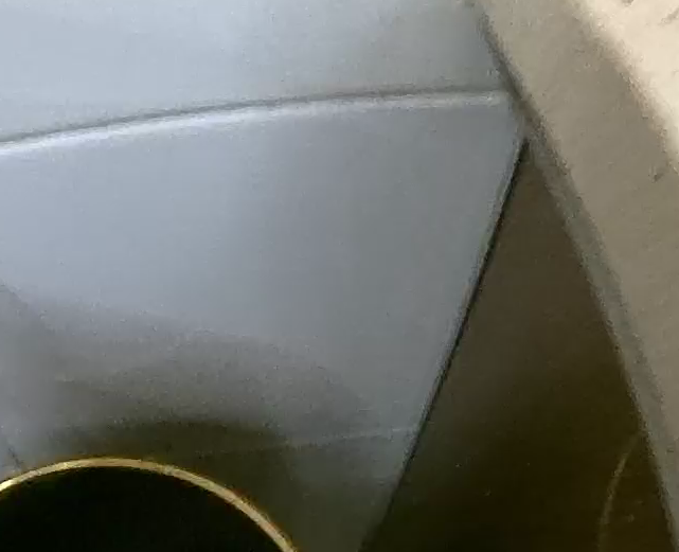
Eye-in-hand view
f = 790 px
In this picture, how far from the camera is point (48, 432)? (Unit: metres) 0.382
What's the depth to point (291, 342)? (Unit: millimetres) 348
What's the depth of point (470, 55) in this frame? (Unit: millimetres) 234
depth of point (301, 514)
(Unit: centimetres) 52.5
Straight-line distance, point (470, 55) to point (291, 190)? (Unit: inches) 3.1
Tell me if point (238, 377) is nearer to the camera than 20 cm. No
